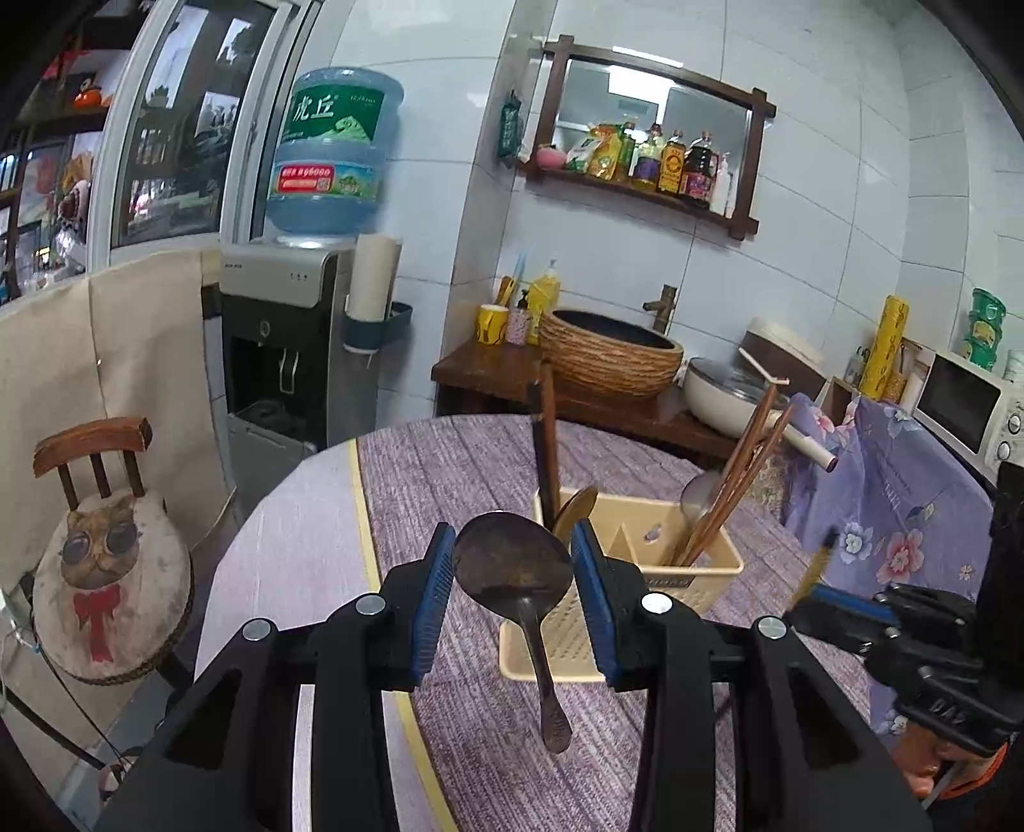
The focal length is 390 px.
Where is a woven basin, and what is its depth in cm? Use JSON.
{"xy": [606, 353], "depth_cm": 82.6}
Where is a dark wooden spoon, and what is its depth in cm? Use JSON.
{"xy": [513, 567], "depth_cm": 11.2}
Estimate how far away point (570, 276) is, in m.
1.166
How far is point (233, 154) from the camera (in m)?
0.558
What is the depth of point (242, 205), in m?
0.667
